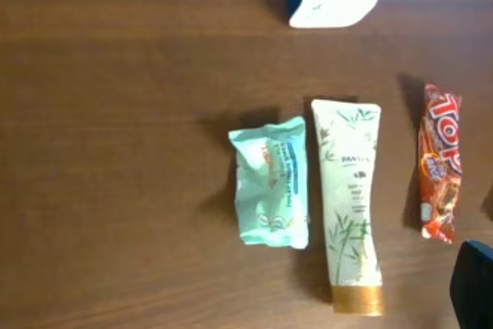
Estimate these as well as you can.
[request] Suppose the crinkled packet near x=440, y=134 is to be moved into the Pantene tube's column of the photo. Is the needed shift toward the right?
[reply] no
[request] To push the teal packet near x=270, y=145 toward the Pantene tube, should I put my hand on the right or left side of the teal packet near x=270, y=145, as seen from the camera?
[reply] left
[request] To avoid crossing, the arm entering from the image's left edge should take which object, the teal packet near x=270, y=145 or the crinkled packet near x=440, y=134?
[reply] the teal packet
